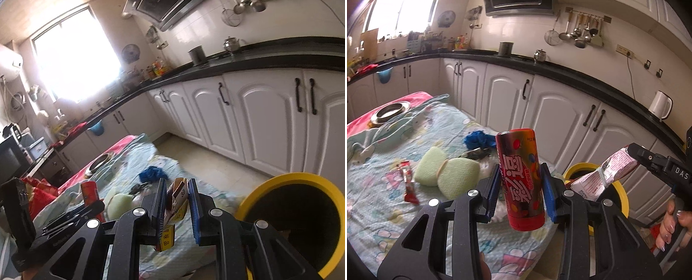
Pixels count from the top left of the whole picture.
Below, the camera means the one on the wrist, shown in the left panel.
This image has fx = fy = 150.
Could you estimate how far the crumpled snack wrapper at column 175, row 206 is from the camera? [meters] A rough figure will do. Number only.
0.10
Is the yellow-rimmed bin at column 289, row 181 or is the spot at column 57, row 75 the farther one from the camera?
spot at column 57, row 75
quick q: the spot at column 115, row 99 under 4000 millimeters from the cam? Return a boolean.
True
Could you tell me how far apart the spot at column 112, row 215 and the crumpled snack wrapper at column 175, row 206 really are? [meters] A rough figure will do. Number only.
0.27
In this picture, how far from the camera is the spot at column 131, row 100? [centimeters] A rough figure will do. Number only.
167
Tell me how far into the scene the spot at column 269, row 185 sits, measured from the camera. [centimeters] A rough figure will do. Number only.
28
